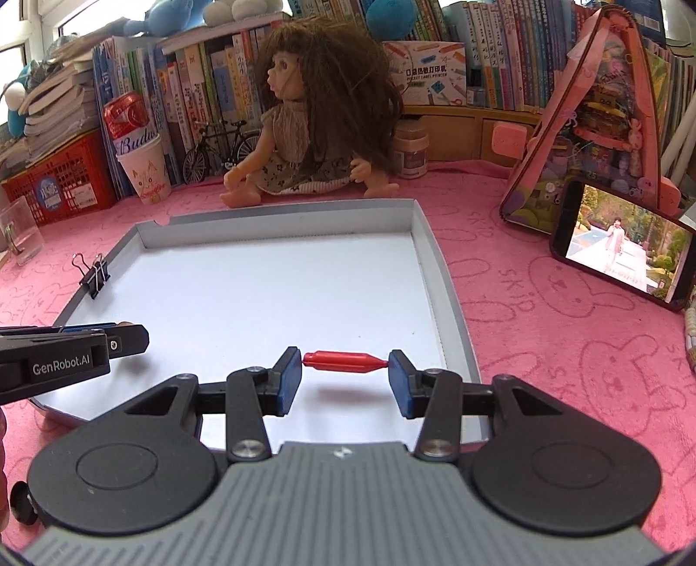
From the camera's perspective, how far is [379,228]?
302 mm

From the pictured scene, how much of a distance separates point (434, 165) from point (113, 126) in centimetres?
47.4

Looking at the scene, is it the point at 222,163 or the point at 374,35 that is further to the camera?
the point at 222,163

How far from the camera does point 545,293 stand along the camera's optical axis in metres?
0.227

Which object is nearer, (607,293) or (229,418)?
(229,418)

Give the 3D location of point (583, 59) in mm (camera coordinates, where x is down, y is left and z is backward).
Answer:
(-183, -200, -168)

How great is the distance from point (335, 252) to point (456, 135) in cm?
28.1

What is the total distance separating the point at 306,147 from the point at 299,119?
37 mm

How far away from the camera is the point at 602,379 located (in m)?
0.158

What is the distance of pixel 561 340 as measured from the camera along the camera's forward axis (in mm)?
189

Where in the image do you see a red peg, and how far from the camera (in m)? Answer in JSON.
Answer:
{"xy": [345, 362], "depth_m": 0.160}

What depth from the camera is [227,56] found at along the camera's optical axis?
1.293 ft

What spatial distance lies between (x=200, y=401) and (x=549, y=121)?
32.1cm

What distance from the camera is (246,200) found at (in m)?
0.376

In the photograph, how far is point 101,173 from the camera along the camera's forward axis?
0.439 meters

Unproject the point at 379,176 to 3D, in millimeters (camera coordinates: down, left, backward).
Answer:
(-114, -39, -355)

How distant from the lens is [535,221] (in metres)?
0.284
